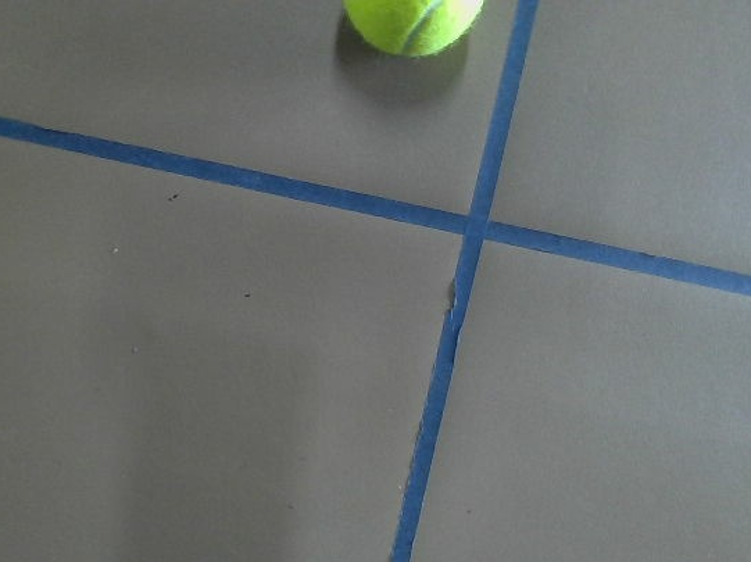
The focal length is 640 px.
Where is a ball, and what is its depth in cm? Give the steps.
Pixel: (399, 27)
Edge pixels: (356, 28), (468, 28)
Apparent size = 468 − 356 = 112 px
Physical size ≈ 5.2 cm
Distance = focal length × physical size ÷ apparent size = 640 × 5.2 ÷ 112 = 29.7 cm
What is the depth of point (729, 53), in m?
0.326
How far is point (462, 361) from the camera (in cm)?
33.7
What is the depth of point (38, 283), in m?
0.345
